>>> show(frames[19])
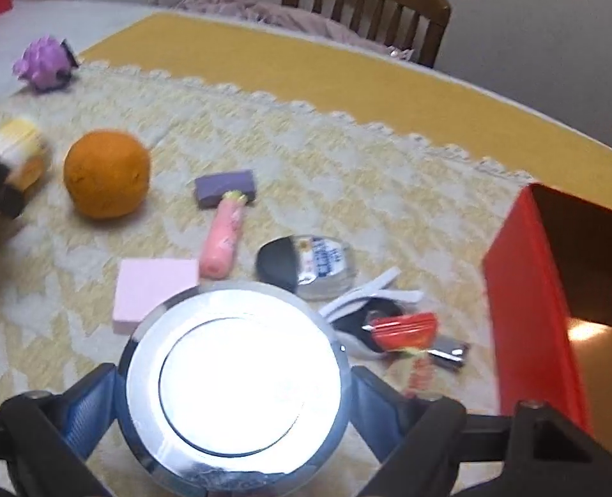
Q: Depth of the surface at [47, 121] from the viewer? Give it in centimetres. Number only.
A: 34
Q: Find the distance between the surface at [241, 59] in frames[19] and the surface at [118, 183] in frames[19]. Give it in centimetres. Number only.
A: 28
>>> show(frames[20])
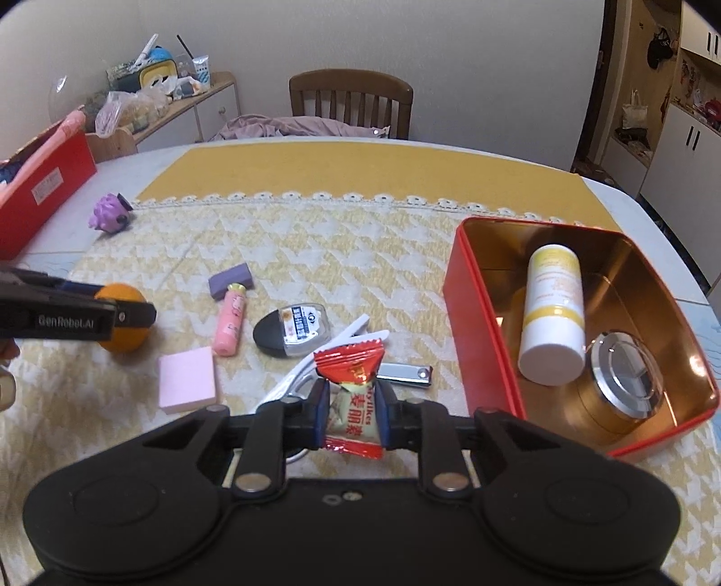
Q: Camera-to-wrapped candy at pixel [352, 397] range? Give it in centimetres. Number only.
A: 13
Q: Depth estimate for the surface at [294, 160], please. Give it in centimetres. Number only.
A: 43
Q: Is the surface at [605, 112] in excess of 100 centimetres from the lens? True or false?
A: True
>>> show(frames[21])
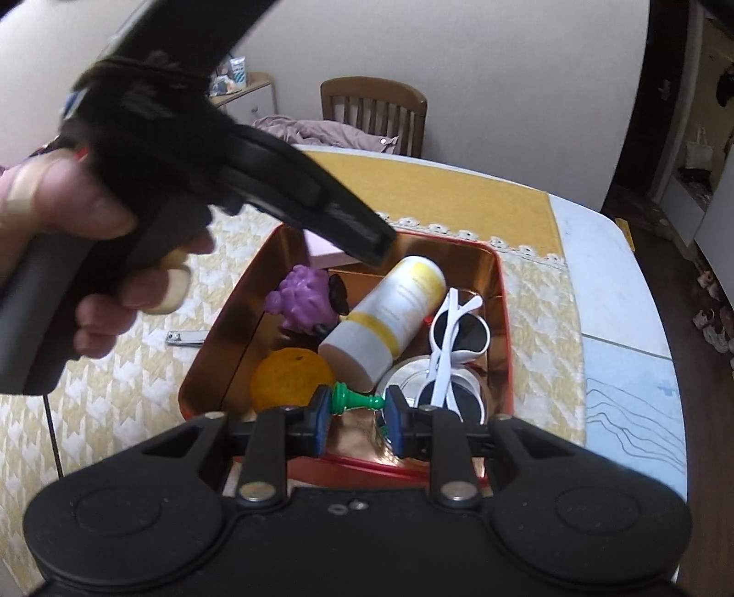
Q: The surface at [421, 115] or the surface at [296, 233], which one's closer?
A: surface at [296, 233]
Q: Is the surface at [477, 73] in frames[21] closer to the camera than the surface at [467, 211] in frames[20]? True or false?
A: False
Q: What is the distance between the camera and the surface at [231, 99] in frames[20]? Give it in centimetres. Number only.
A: 94
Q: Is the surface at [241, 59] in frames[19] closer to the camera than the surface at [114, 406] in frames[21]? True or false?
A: False
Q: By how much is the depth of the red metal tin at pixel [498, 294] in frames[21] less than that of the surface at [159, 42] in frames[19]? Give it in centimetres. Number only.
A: 25
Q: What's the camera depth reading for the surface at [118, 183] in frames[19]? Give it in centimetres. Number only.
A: 25
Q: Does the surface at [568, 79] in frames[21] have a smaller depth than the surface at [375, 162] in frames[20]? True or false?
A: False
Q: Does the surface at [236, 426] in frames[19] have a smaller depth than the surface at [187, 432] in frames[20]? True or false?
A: False
